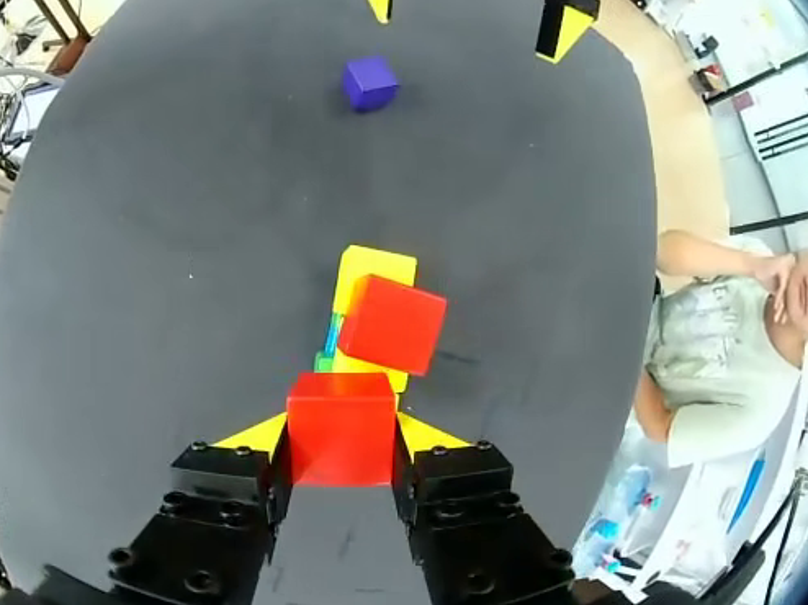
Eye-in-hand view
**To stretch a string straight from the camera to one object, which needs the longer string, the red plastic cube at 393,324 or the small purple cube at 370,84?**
the small purple cube

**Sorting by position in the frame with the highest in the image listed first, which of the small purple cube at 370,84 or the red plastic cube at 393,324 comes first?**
the small purple cube

